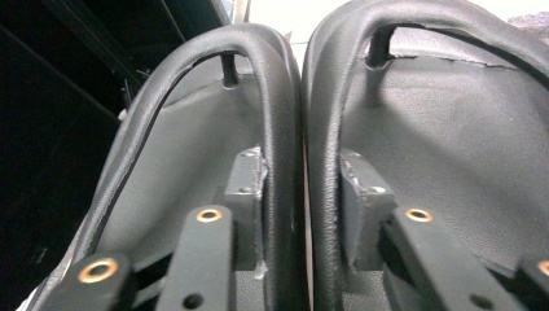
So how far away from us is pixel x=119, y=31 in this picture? 121 cm.
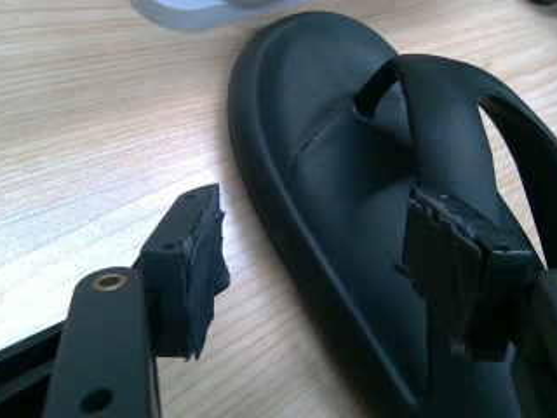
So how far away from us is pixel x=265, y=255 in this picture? 15 cm.
